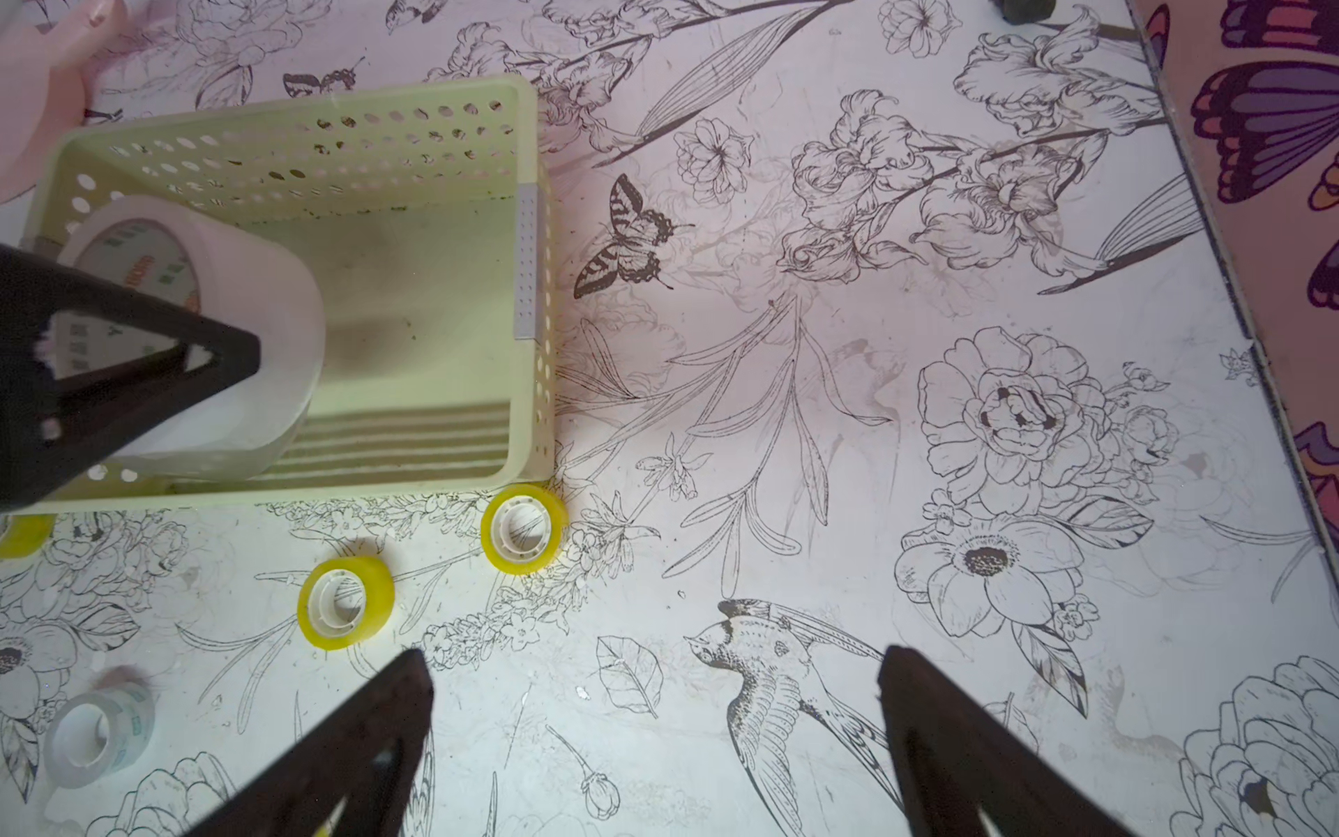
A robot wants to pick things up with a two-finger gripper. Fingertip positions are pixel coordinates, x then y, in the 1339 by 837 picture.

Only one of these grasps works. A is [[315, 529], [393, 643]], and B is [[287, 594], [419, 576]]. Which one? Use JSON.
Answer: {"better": "B", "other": "blocked"}

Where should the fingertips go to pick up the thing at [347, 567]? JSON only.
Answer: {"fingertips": [[292, 598], [414, 599]]}

